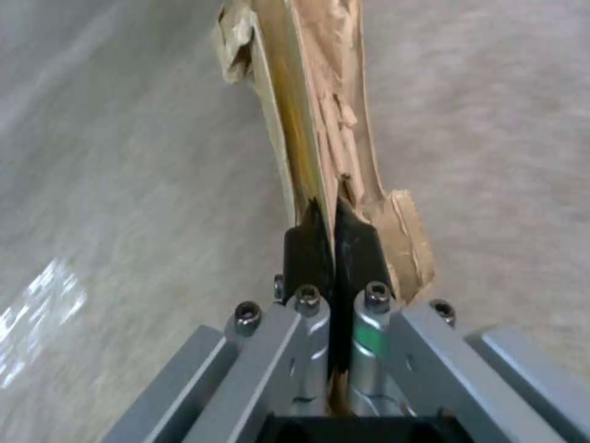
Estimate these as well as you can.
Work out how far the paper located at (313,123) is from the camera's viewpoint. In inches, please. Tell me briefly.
4.9 inches, roughly.
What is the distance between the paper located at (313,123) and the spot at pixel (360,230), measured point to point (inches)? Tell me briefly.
Straight line: 1.5 inches.
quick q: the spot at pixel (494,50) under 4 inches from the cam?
nope
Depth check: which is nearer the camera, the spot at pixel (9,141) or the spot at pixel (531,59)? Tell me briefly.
The spot at pixel (531,59) is closer.
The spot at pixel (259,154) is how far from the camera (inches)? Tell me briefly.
Its depth is about 9.6 inches.
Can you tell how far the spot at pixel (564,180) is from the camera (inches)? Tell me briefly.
Roughly 8.4 inches.
